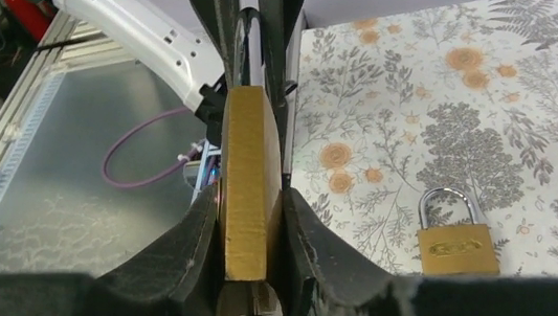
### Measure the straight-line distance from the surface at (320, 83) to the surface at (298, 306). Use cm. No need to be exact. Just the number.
59

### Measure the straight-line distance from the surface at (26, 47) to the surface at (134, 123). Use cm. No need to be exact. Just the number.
235

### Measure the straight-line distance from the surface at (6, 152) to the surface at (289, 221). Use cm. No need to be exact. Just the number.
80

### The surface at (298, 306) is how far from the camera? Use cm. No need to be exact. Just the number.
8

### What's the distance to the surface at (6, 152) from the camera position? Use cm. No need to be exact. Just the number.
75

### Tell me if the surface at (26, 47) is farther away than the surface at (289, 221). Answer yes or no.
Yes

